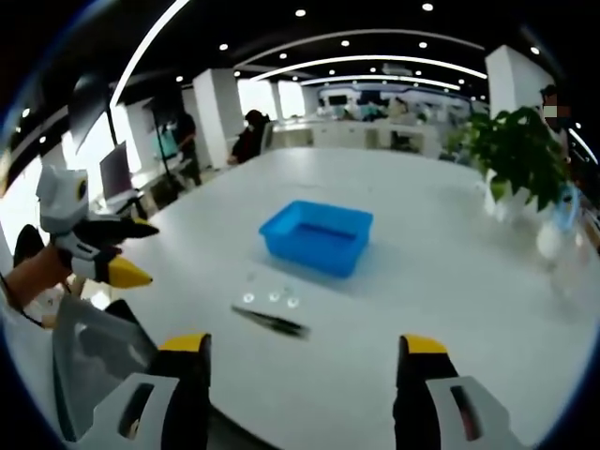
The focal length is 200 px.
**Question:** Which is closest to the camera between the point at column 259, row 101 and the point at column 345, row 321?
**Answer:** the point at column 345, row 321

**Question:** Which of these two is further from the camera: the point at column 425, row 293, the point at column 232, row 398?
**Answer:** the point at column 425, row 293

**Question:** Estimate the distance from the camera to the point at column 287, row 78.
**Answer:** 4.511 metres

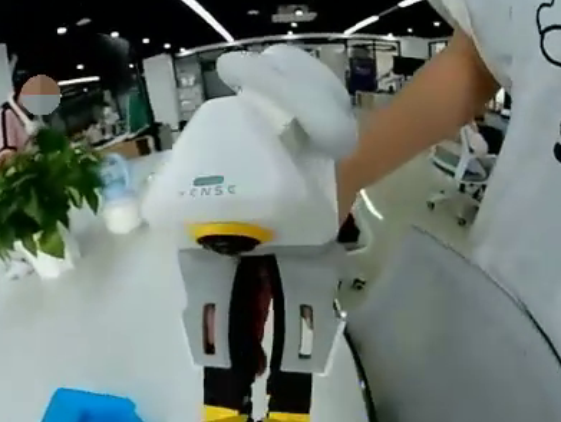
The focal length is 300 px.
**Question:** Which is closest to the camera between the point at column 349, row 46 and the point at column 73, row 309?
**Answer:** the point at column 73, row 309

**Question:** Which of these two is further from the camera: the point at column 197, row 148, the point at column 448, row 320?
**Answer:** the point at column 448, row 320

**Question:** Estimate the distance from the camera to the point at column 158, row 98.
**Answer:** 5.438 metres

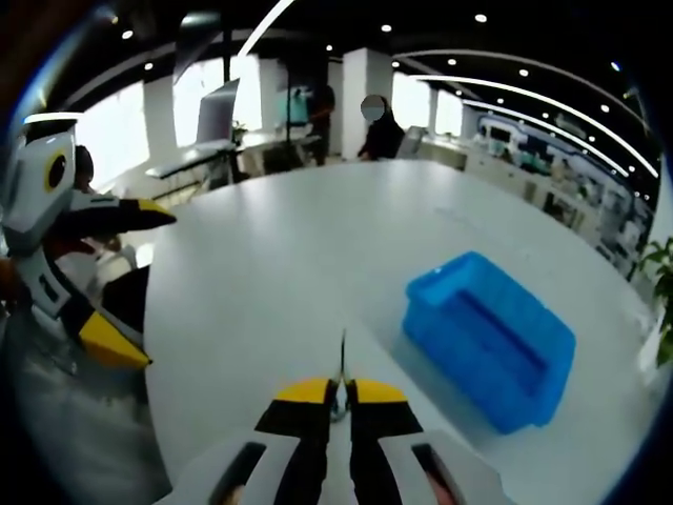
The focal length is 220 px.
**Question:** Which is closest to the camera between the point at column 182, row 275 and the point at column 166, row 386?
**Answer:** the point at column 166, row 386

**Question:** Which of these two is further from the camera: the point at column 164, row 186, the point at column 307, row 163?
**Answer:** the point at column 164, row 186

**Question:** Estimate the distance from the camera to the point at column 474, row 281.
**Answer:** 0.230 metres

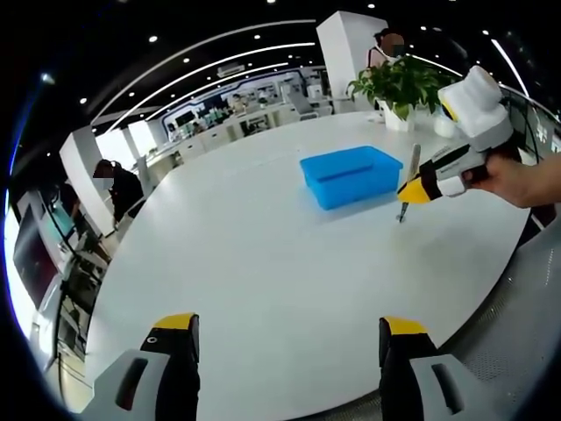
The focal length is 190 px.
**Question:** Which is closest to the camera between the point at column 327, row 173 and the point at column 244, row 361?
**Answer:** the point at column 244, row 361

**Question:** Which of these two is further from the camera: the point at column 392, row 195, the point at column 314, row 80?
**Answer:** the point at column 314, row 80

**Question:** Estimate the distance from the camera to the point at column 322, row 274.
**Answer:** 0.220 metres

